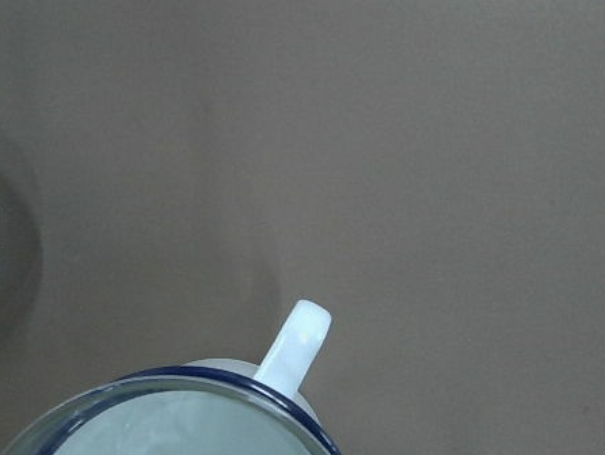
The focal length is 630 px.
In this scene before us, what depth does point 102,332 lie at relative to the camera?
0.921 feet

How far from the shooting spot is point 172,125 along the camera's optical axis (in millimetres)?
292

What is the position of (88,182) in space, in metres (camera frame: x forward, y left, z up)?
(0.289, 0.099, 0.021)

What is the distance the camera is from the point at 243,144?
29.1cm

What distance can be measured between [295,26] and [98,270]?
145 mm

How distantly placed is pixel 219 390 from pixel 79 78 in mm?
181

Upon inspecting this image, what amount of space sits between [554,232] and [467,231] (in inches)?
1.51

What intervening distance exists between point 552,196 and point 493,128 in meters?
0.04

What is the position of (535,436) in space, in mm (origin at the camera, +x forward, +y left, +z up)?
(279, -102, -92)

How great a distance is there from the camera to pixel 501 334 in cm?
28.4

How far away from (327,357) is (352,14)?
15.8 centimetres

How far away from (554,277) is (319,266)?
0.10 metres

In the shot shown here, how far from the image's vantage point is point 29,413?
27.6 cm

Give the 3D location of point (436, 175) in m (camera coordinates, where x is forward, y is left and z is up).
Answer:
(0.291, -0.060, 0.023)

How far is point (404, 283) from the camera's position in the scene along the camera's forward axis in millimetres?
285

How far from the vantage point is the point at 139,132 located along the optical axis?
29.1 cm

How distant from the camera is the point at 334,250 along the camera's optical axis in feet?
0.94

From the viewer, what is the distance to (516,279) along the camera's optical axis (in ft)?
0.94
